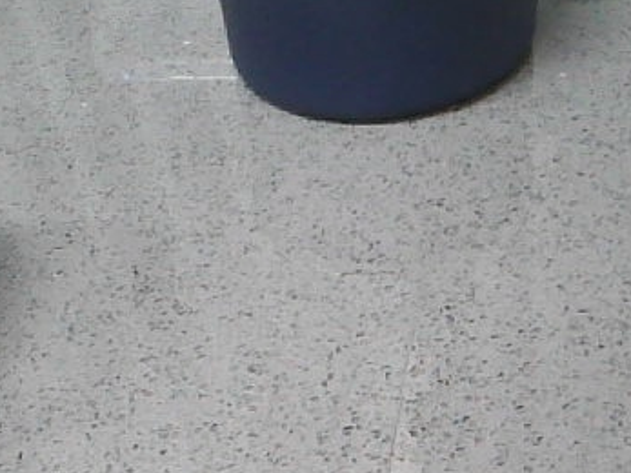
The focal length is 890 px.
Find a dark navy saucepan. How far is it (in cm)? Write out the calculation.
Position in the image: (382, 22)
Edge pixels: (226, 22), (533, 22)
Apparent size = 533 - 226 = 307 px
True size ~ 14.7 cm
Depth = focal length * true size / apparent size = 890 * 14.7 / 307 = 42.6 cm
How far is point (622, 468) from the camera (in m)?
0.280
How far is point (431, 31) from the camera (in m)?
0.395
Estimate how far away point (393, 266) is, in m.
0.357
